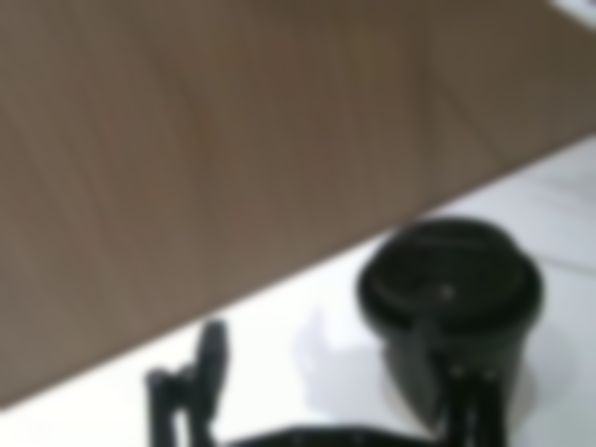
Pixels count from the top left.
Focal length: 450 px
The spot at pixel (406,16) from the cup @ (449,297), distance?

About 0.287m

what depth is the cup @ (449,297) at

About 0.191m

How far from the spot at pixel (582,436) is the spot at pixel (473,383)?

About 0.139m

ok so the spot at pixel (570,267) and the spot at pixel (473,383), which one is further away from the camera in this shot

The spot at pixel (570,267)

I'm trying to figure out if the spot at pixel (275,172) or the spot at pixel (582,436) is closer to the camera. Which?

The spot at pixel (582,436)

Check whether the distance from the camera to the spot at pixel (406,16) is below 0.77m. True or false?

True

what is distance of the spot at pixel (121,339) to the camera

About 0.373m

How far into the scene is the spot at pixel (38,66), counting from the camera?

About 0.284m

